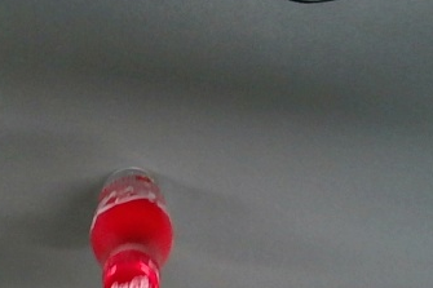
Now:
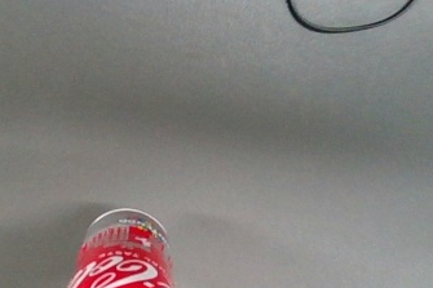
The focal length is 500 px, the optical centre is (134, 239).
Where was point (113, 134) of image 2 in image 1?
[113, 98]
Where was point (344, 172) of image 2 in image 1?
[321, 130]
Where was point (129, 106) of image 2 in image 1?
[127, 72]
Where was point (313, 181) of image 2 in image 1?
[293, 139]
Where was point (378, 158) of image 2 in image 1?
[352, 117]
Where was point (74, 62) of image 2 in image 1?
[77, 32]
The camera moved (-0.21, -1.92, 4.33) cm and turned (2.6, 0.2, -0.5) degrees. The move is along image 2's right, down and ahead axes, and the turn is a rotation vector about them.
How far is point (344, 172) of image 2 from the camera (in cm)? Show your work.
In image 1: (321, 130)
Lens distortion: small
Corrected for the turn = (321, 130) rotated by (-2.6, -0.2, 0.5) degrees = (318, 155)
Parallax in x = 318 - 344 = -26 px
Pixels from centre = 318 - 134 = 184 px
Depth = (focal length * move right - pixels from centre * move ahead) / parallax = (500 * (-0.21) - 184 * 4.33) / (-26) = (-105 - 796.72) / (-26) = -901.72 / (-26) = 34.7 cm
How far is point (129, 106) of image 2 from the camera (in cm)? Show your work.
In image 1: (127, 72)
Lens distortion: small
Corrected for the turn = (127, 72) rotated by (-2.6, -0.2, 0.5) degrees = (127, 97)
Parallax in y = 97 - 106 = -9 px, too small to triangulate
Depth by eye ≈ 34.3 cm
